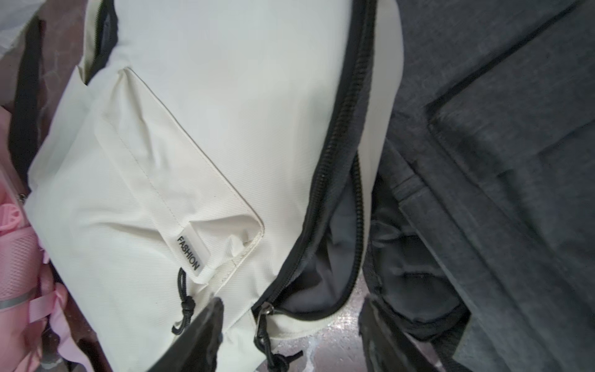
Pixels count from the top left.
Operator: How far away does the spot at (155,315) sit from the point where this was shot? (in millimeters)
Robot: ~196 millimeters
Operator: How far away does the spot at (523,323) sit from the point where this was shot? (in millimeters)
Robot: ~109 millimeters
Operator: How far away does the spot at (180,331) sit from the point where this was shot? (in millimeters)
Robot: ~180 millimeters
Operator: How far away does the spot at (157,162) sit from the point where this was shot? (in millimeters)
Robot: ~182 millimeters
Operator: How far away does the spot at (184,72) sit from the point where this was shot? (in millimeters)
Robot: ~171 millimeters
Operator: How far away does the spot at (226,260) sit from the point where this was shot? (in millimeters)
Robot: ~154 millimeters
